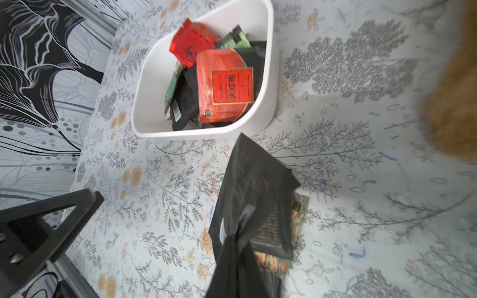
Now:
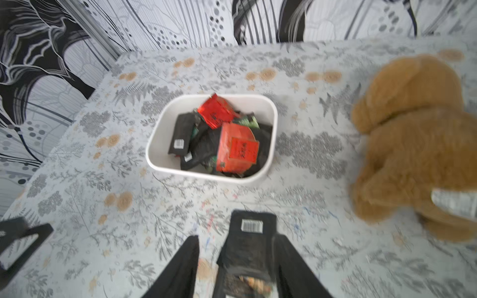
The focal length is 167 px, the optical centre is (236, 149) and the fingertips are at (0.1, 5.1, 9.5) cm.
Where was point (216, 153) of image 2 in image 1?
[197, 100]
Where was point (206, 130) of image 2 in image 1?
[182, 73]
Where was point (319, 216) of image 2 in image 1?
[362, 162]
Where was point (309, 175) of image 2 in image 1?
[341, 101]
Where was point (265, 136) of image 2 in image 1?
[259, 55]
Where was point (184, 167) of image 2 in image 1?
[176, 128]
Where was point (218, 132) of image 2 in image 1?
[194, 70]
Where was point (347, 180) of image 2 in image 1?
[418, 92]
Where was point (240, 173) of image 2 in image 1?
[234, 120]
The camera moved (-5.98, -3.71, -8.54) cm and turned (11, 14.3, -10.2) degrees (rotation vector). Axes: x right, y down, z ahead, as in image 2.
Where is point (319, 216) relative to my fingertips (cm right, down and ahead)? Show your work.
Same point in image 1: (362, 162)
Lens distortion: small
Without the rotation = (362, 162) rotated by (-11, -14.3, 10.2) degrees = (303, 208)
Disparity in x = 303 − 319 = -16 px
Pixels from centre = 303 − 236 = 67 px
Depth = (focal length × move right − pixels from centre × move ahead) ÷ disparity = (167 × (-5.98) − 67 × (-8.54)) ÷ (-16) = (-998.66 − (-572.18)) ÷ (-16) = -426.48 ÷ (-16) = 26.7 cm
Right of the camera ≈ 13.4 cm
Down from the camera ≈ 10.1 cm
From the fingertips = (right, down, depth) − fingertips = (13.4, 10.1, 26.7) − (0.1, 5.1, 9.5) = (13.3, 5.0, 17.2) cm
Would closing now pinch that exact spot? no
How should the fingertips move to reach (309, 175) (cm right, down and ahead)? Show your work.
Same point in image 1: (341, 101)
Lens distortion: small, but non-square pixels can throw off triangulation
Depth ≈ 29.7 cm
Right of the camera ≈ 13.0 cm
Down from the camera ≈ 4.3 cm
From the fingertips = (right, down, depth) − fingertips = (13.0, 4.3, 29.7) − (0.1, 5.1, 9.5) = (12.9, -0.8, 20.2) cm
Would closing now pinch that exact spot? no
